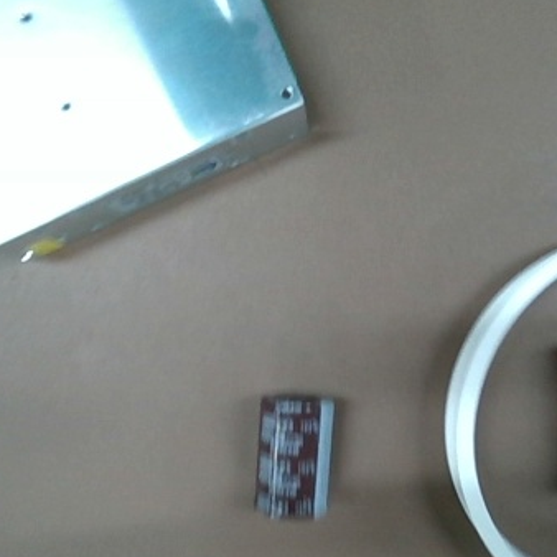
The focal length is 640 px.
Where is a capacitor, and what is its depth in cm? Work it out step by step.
Position in the image: (295, 458)
Endpoints: (290, 519), (299, 395)
Apparent size = √((299 - 290)² + (519 - 395)²) = 124 px
Actual size ≈ 5.0 cm
Depth = focal length · actual size / apparent size = 640 · 5.0 / 124 = 25.8 cm
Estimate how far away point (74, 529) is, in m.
0.280
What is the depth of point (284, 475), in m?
0.252
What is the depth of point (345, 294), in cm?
26.9
